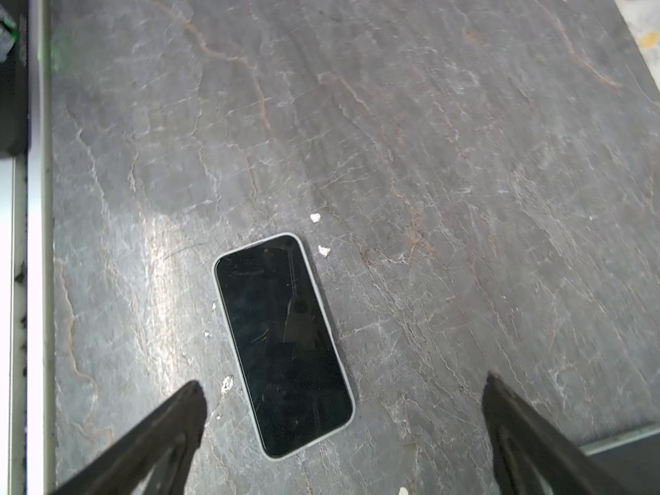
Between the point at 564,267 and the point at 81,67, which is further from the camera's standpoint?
the point at 564,267

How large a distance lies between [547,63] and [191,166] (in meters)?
0.434

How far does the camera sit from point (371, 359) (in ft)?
0.782

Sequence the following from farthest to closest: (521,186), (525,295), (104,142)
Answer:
(521,186), (525,295), (104,142)

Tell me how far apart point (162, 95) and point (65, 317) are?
7.42 inches

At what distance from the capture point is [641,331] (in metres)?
0.278

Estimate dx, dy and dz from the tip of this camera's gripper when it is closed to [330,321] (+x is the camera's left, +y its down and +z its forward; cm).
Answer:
(0.2, 1.2, 14.5)

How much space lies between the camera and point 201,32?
27.8 centimetres

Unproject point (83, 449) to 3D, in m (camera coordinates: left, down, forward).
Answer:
(0.166, 0.127, 0.202)

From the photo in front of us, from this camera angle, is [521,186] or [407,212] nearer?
[407,212]

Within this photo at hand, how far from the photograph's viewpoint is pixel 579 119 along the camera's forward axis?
1.062ft

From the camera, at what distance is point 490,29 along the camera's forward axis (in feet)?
1.093

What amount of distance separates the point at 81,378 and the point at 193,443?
0.178 meters

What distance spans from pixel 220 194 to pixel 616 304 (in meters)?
0.407

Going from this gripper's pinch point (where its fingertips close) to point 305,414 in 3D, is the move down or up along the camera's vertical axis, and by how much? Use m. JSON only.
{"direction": "down", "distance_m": 0.070}

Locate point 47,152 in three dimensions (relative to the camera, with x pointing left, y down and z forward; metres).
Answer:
(0.230, -0.073, 0.237)

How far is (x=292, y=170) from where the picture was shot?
10.30 inches

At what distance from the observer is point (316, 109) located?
0.910 ft

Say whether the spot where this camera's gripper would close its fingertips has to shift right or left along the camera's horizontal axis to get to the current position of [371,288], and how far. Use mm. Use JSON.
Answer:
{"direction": "right", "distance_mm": 35}

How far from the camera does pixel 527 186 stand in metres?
0.293

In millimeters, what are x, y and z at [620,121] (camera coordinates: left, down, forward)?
(-369, -150, 333)

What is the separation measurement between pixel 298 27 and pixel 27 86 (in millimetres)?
246

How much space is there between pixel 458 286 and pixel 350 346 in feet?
0.374

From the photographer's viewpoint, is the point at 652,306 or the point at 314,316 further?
the point at 652,306

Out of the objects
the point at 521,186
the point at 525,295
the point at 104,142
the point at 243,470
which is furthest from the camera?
the point at 521,186

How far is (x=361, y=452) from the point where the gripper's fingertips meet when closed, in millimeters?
166

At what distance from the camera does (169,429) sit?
81 millimetres
